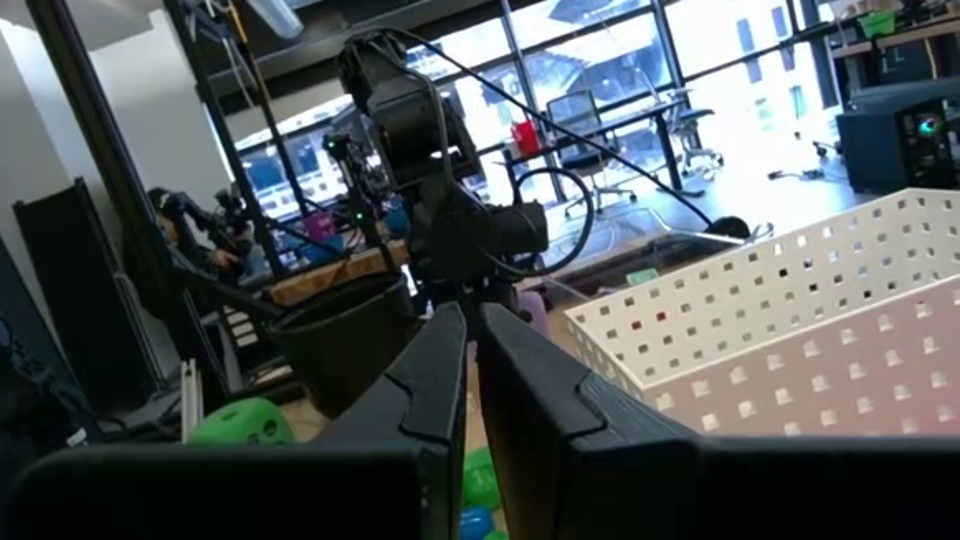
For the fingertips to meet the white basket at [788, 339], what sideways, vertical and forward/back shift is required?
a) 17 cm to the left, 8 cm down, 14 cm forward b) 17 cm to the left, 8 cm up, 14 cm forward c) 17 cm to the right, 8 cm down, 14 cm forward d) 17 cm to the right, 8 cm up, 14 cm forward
c) 17 cm to the right, 8 cm down, 14 cm forward
